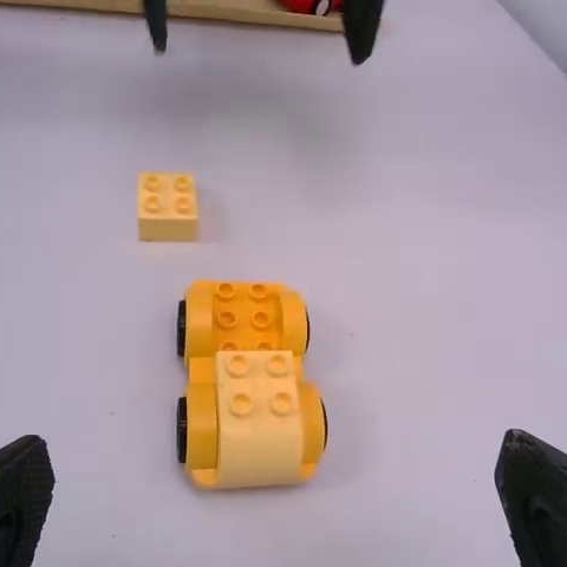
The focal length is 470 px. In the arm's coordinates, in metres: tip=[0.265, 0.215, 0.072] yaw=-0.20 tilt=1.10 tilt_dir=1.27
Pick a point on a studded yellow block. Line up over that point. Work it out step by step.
Studded yellow block: at (167, 195)
Where the gripper would land: (218, 540)
Offset right in the image: about -0.042 m
Offset up in the image: about 0.165 m
Image right, in the arm's axes = (cos(yaw), sin(yaw)) = (cos(-0.20), sin(-0.20)) = (0.980, -0.199)
Image up, in the arm's axes = (-sin(yaw), cos(yaw)) = (0.199, 0.980)
Move = offset right * image right + offset up * image up = -0.042 * (0.980, -0.199) + 0.165 * (0.199, 0.980) = (-0.008, 0.170) m
Target = tip + move = (0.265, 0.215) + (-0.008, 0.170) = (0.257, 0.385) m
Length of the move = sqrt((-0.008)^2 + 0.170^2) = 0.170 m
Lined up already (within 0.02 m)? 0.170 >= 0.02, so no
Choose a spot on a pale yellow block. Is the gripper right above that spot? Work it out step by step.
Pale yellow block: at (256, 380)
Where the gripper would land: (218, 540)
Offset right in the image: about 0.008 m
Offset up in the image: about 0.051 m
Image right, in the arm's axes = (cos(yaw), sin(yaw)) = (cos(-0.20), sin(-0.20)) = (0.980, -0.199)
Image up, in the arm's axes = (-sin(yaw), cos(yaw)) = (0.199, 0.980)
Move = offset right * image right + offset up * image up = 0.008 * (0.980, -0.199) + 0.051 * (0.199, 0.980) = (0.018, 0.048) m
Target = tip + move = (0.265, 0.215) + (0.018, 0.048) = (0.283, 0.263) m
Length of the move = sqrt(0.018^2 + 0.048^2) = 0.051 m
Lined up (within 0.02 m)? 0.051 >= 0.02, so no
